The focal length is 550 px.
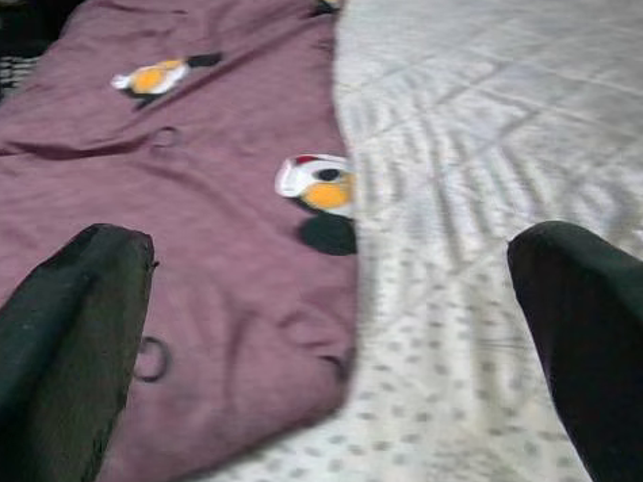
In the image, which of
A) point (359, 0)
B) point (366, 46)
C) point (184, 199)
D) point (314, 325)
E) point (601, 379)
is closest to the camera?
point (601, 379)

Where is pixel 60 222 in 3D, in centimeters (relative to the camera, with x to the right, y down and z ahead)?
(-21.6, -1.5, 44.6)

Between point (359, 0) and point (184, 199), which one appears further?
point (359, 0)

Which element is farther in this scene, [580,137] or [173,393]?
[580,137]

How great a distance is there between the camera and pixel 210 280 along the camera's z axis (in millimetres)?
371

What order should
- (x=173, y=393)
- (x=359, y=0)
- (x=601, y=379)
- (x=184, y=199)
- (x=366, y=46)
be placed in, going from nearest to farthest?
(x=601, y=379)
(x=173, y=393)
(x=184, y=199)
(x=366, y=46)
(x=359, y=0)

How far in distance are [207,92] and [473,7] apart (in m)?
0.48

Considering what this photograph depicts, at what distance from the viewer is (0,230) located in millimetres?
439

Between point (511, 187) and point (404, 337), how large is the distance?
0.664 ft

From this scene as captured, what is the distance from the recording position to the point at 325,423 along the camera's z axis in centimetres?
32.9

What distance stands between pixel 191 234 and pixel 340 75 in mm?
355

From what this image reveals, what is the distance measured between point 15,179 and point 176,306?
0.28 metres

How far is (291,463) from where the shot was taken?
1.020 ft

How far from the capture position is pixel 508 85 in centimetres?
64.8

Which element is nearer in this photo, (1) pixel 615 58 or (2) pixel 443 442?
(2) pixel 443 442

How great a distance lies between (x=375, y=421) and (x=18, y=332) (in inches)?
11.48

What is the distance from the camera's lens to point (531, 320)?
10.1 centimetres

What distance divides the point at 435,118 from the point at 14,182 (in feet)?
1.40

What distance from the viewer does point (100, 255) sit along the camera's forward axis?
0.08m

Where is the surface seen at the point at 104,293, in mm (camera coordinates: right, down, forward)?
(-30, 7, 76)

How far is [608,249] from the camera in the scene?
83 millimetres

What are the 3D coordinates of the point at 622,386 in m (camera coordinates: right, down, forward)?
(0.039, 0.019, 0.074)

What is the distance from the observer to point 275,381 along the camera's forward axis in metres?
0.32
